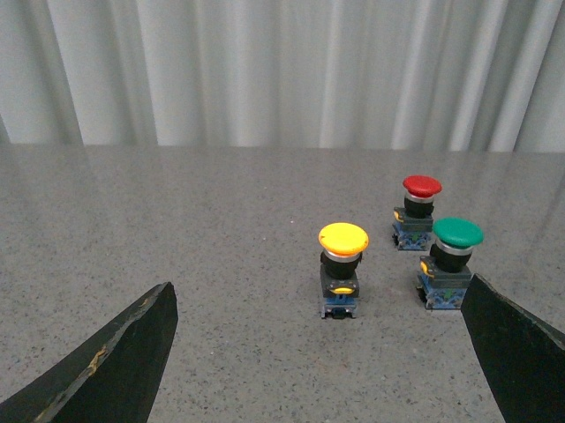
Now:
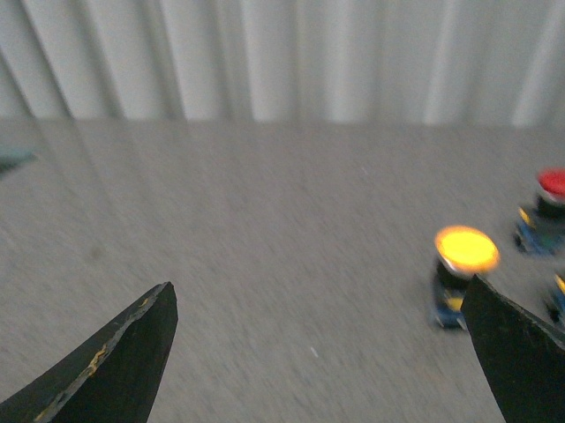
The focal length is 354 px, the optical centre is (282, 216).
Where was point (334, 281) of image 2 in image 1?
[233, 286]
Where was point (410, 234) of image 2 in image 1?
[305, 240]
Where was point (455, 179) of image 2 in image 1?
[345, 192]
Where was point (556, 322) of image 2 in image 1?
[425, 302]
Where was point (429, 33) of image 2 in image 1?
[317, 68]
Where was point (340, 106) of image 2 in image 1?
[243, 131]
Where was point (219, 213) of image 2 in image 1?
[117, 232]
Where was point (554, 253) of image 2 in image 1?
[423, 246]
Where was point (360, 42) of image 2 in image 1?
[258, 73]
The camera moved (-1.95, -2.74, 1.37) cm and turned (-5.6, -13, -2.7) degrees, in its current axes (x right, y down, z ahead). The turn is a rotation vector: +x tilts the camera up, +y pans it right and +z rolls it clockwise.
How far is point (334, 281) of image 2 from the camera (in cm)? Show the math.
Match in image 1: (233, 286)
Lens distortion: small
Without the rotation = (233, 286) rotated by (5.6, 13, 2.7) degrees = (311, 250)
Shift in y = 250 - 281 = -31 px
Pixels from centre = 250 - 216 = 34 px
Depth = (focal length · move down - pixels from centre · move ahead) / shift = (354 · (-2.74) - 34 · 1.37) / (-31) = (-969.96 - 46.58) / (-31) = -1016.54 / (-31) = 32.8 cm
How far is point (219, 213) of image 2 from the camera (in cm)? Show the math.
Match in image 1: (117, 232)
Lens distortion: small
Without the rotation = (117, 232) rotated by (5.6, 13, 2.7) degrees = (207, 192)
Shift in y = 192 - 213 = -21 px
Pixels from centre = 192 - 216 = -24 px
Depth = (focal length · move down - pixels from centre · move ahead) / shift = (354 · (-2.74) - (-24) · 1.37) / (-21) = (-969.96 - (-32.88)) / (-21) = -937.08 / (-21) = 44.6 cm
